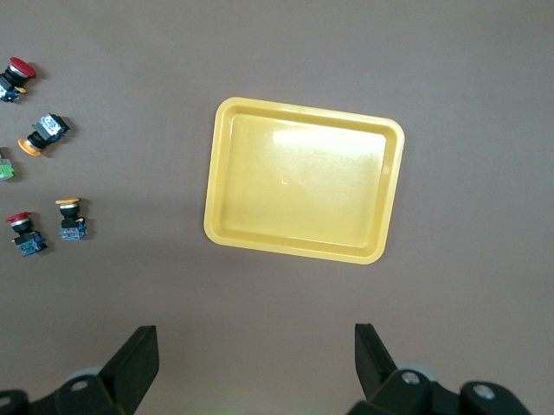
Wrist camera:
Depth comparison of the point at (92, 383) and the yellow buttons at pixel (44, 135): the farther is the yellow buttons at pixel (44, 135).
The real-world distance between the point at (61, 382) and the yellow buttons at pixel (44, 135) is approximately 50.3 cm.
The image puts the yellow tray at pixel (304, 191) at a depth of 62.5 cm.
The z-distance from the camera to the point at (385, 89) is 59.5 cm.
